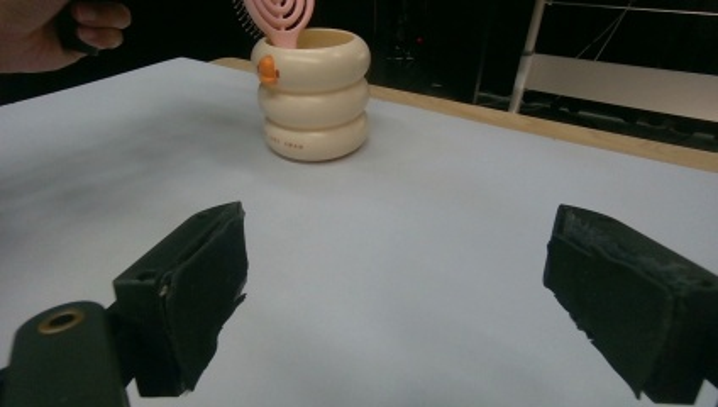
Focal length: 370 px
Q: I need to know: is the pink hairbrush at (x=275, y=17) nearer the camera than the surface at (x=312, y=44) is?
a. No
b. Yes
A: b. Yes
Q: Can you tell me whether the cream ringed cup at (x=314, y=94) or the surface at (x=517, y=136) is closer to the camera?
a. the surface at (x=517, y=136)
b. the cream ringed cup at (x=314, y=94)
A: b. the cream ringed cup at (x=314, y=94)
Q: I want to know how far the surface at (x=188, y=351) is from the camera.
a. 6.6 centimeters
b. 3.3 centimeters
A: a. 6.6 centimeters
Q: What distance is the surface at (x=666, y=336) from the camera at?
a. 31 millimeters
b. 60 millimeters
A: b. 60 millimeters
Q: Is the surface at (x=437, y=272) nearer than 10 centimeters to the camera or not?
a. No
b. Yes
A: a. No
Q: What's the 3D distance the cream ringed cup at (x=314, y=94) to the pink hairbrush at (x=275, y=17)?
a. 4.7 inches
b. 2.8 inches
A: b. 2.8 inches
